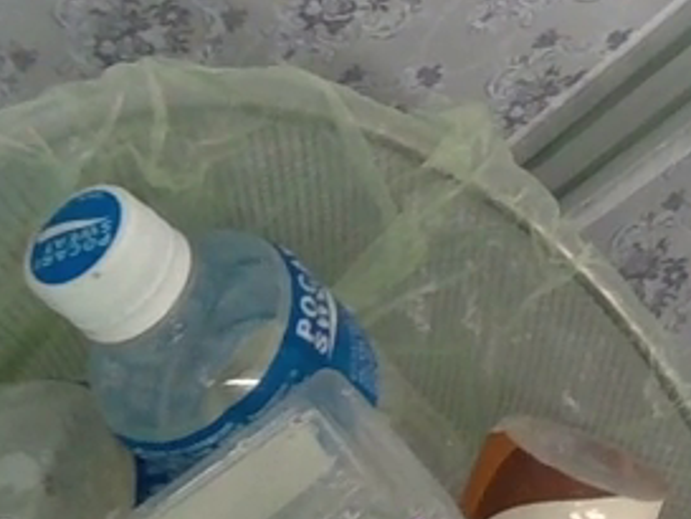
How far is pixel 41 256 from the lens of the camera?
22.3cm

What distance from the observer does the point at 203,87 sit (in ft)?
0.77

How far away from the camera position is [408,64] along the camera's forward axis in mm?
441

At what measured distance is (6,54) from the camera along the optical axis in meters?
0.42

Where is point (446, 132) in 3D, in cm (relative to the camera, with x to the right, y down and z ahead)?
(2.9, -3.5, 27.6)

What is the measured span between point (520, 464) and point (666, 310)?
17.8 cm

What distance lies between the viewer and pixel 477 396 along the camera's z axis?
33.0 centimetres

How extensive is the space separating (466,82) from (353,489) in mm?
283

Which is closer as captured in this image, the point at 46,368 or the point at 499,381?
the point at 46,368

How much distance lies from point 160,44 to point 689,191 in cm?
23.8

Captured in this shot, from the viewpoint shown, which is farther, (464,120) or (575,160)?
(575,160)

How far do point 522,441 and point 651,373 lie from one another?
0.05m

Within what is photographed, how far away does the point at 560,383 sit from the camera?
314mm

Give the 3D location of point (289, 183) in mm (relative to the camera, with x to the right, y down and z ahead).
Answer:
(-14, -21, 272)

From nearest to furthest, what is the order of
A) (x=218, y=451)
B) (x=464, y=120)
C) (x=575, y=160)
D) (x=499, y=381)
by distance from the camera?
1. (x=218, y=451)
2. (x=464, y=120)
3. (x=499, y=381)
4. (x=575, y=160)

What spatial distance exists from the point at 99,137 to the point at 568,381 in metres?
0.17

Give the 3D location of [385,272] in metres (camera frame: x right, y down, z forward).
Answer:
(0.013, 0.004, 0.301)

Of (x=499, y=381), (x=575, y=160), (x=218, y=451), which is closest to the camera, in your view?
(x=218, y=451)

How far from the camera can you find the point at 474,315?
1.022 feet

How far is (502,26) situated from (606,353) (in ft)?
0.58

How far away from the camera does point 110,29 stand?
416mm

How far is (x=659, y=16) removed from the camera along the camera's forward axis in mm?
421
